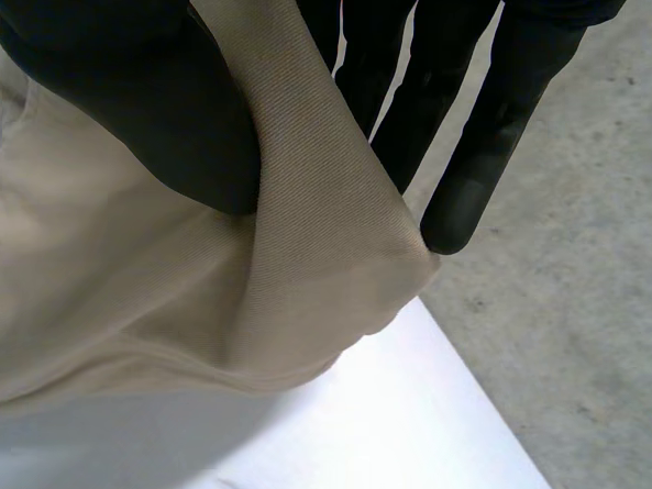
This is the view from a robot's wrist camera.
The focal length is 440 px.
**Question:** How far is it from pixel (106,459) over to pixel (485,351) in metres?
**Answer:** Looks like 0.59 meters.

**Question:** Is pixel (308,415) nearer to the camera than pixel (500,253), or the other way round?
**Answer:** Pixel (308,415) is closer.

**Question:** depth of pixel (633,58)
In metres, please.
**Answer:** Roughly 0.59 meters from the viewpoint.

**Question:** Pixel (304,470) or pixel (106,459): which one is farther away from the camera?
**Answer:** Pixel (304,470) sits farther back.

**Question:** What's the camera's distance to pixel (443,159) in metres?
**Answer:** About 0.72 meters.

